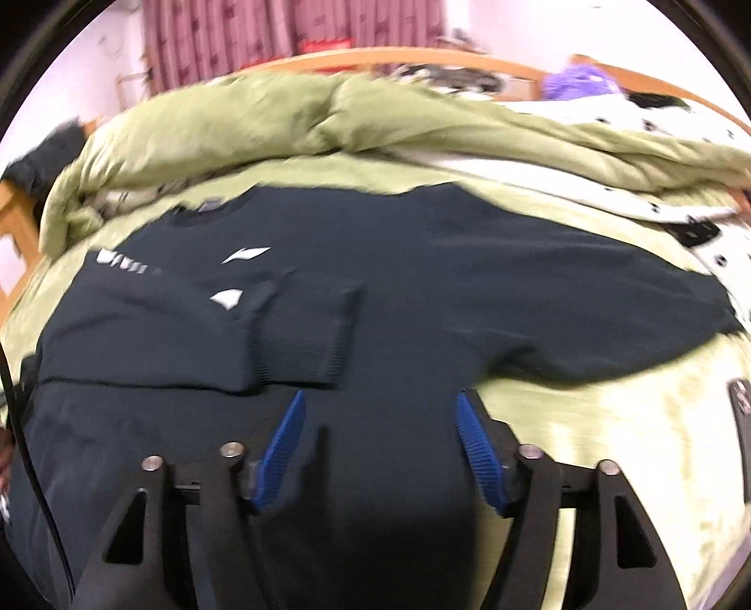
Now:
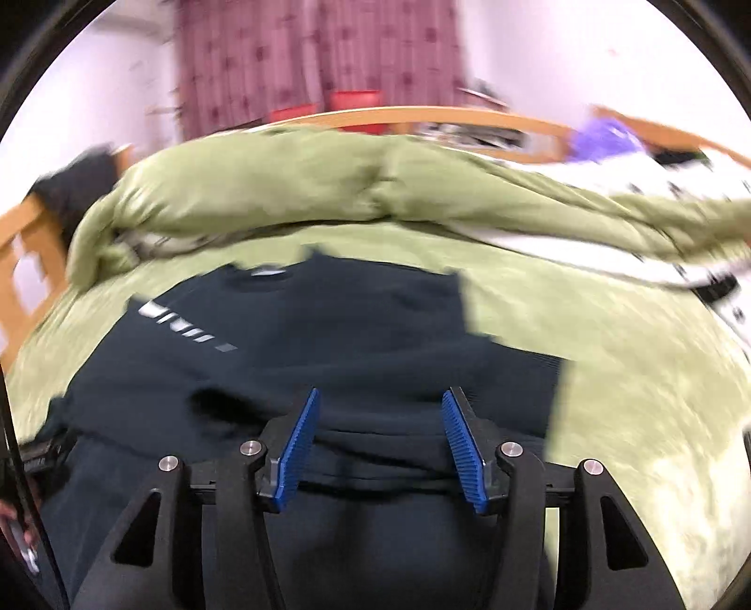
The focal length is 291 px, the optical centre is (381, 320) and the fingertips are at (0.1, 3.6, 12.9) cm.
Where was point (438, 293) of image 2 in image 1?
[382, 216]
